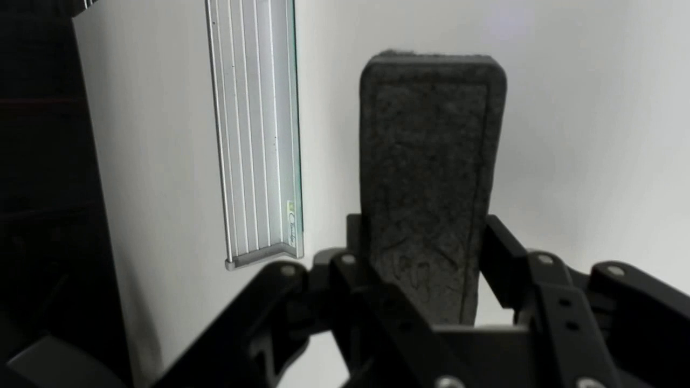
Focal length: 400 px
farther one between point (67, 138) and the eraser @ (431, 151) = point (67, 138)
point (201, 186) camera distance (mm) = 585
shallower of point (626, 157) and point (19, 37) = point (626, 157)
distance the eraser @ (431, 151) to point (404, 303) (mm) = 63
